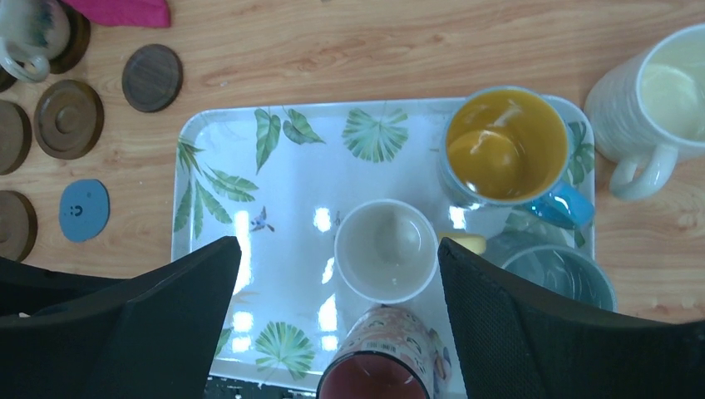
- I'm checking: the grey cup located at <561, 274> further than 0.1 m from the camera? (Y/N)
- Y.
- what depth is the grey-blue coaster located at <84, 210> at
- About 0.479 m.
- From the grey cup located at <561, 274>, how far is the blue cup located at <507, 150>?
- About 0.124 m.
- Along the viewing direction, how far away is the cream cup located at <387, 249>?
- About 0.302 m.
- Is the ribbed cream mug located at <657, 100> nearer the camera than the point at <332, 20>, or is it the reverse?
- The ribbed cream mug located at <657, 100>.
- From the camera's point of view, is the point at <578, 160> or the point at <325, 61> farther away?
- The point at <325, 61>.
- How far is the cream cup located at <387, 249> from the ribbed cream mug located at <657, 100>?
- About 0.282 m.
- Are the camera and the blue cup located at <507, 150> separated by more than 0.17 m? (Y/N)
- Y.
